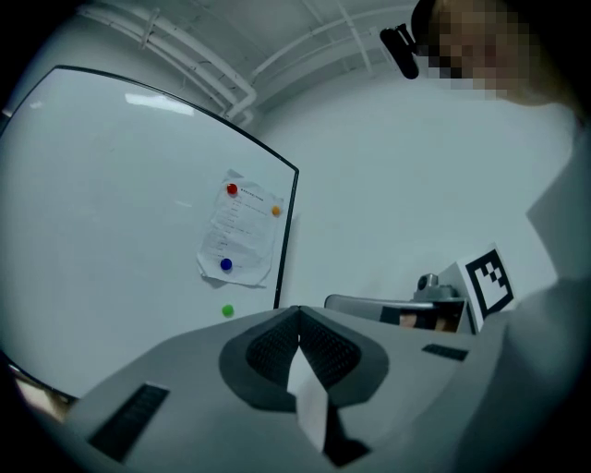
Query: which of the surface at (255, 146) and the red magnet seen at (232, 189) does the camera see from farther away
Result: The surface at (255, 146).
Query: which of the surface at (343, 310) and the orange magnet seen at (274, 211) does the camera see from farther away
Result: The orange magnet seen at (274, 211).
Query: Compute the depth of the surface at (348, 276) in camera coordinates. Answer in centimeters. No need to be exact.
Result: 50cm.
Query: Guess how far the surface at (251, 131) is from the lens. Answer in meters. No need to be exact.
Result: 1.53m.
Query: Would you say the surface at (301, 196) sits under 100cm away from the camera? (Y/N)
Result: Y.
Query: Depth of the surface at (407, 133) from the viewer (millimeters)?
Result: 503mm.
